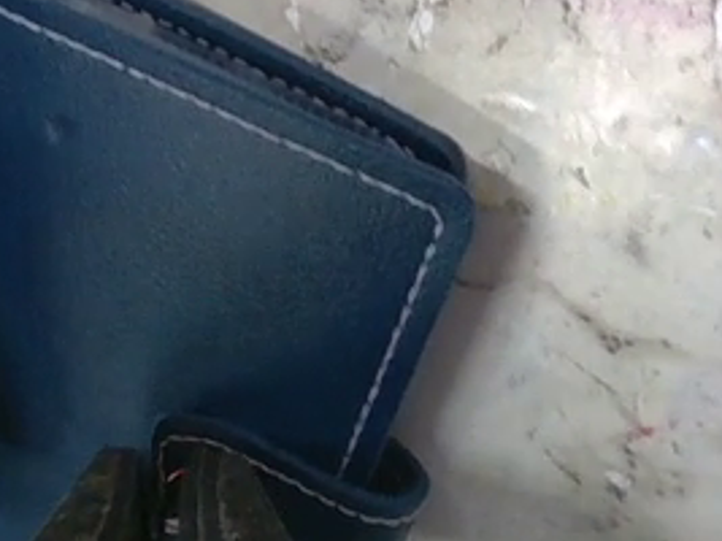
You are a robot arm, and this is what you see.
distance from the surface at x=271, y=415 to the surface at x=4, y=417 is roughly 45 mm
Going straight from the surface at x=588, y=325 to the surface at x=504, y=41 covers 33 mm.
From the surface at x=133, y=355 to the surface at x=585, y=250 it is 59 mm.
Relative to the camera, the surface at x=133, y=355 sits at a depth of 152 mm.
